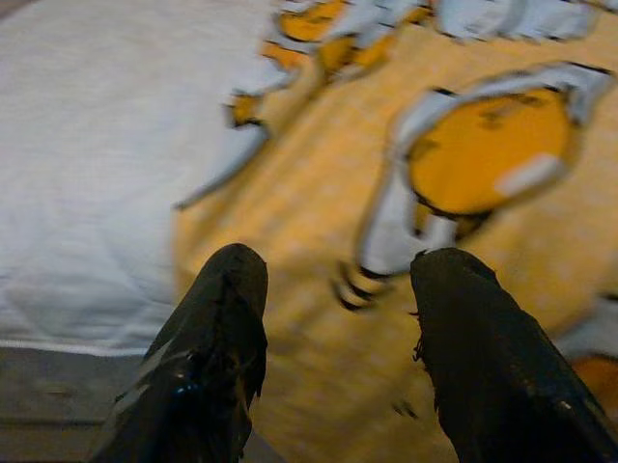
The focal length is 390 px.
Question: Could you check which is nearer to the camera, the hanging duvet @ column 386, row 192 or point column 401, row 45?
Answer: The hanging duvet @ column 386, row 192

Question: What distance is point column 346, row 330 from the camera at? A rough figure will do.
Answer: 32 cm

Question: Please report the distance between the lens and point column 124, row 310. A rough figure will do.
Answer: 36 cm

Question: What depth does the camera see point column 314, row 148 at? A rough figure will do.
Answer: 35 cm

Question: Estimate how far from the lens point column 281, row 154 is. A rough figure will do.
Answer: 35 cm

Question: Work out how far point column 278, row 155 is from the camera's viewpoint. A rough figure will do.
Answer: 35 cm

